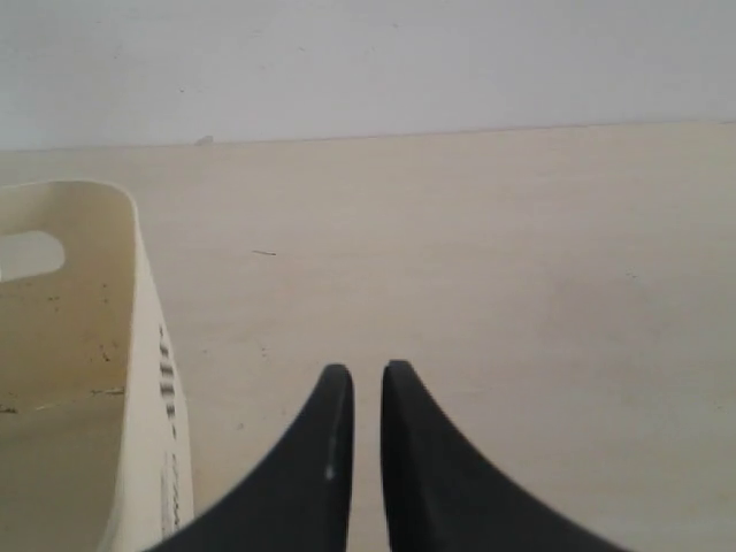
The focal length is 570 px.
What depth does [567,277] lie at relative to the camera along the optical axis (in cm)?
43.6

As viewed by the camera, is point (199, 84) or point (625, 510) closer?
point (625, 510)

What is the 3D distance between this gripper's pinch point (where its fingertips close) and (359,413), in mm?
226

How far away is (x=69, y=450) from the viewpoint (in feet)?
1.053

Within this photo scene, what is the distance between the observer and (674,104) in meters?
0.651

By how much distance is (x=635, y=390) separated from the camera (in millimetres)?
347

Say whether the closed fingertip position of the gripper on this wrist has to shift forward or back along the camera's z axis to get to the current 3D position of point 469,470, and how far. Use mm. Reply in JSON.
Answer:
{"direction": "back", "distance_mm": 43}

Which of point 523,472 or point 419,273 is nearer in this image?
point 523,472

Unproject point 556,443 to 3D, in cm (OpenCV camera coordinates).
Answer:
(10.5, 10.6, 31.8)

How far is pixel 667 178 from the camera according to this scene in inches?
21.97

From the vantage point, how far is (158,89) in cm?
63.3

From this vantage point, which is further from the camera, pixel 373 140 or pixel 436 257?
pixel 373 140

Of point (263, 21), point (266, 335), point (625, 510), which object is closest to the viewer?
point (625, 510)

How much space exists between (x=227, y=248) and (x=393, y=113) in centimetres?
27.3

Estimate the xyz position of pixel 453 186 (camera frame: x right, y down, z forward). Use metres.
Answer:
(0.086, -0.065, 0.561)

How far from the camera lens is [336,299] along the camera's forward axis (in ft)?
1.386

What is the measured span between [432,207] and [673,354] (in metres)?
0.236

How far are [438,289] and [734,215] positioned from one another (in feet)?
0.926

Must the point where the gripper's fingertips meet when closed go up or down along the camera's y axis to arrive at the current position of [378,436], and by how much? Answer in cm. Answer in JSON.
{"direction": "down", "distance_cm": 7.3}

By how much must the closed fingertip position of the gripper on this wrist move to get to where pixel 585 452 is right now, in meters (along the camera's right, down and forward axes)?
(0.121, 0.078, 0.192)

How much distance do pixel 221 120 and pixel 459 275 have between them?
1.186ft

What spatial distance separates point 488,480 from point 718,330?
38.2cm

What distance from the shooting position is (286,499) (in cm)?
6.9

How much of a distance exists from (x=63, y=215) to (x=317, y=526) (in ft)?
0.941

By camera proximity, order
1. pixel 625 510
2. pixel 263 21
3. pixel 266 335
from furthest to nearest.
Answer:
pixel 263 21 > pixel 266 335 > pixel 625 510

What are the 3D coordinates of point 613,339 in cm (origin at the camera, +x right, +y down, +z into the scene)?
(16.5, 5.8, 38.1)

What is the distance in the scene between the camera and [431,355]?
37.3cm
